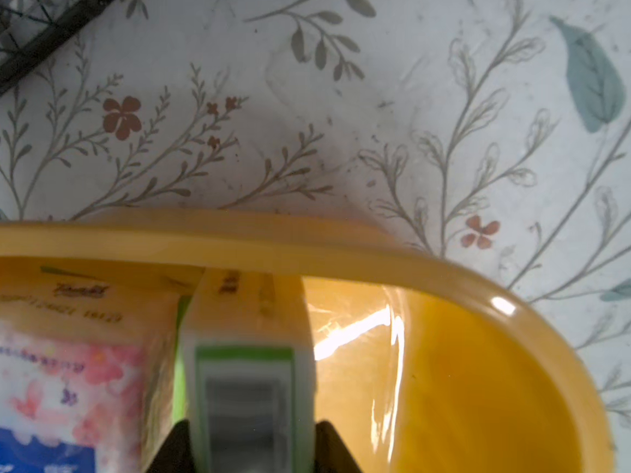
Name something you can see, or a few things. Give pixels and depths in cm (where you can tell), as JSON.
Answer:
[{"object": "pink packet", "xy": [44, 392], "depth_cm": 7.7}, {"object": "green packet", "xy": [247, 363]}, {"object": "yellow storage box", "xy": [145, 232]}]

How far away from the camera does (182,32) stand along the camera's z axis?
0.377ft

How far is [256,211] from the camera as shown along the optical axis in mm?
133

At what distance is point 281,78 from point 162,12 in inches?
1.73

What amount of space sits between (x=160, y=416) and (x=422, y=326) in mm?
93

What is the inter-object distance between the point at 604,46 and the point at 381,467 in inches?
6.26

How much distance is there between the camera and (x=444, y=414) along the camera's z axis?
0.14 meters

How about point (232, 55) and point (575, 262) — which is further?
point (575, 262)

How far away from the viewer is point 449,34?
0.396 feet

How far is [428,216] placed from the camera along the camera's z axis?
0.14 meters

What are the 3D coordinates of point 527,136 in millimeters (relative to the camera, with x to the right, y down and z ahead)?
(67, -30, 131)

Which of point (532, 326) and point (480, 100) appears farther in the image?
point (480, 100)

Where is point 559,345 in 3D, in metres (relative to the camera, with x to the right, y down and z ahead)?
(0.043, 0.018, 0.076)

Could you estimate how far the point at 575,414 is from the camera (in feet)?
0.26

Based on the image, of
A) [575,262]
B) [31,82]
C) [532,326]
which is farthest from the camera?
[575,262]

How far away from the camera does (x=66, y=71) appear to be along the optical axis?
116 millimetres

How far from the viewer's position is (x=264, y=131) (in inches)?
4.94

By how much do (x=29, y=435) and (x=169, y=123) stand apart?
9.5cm
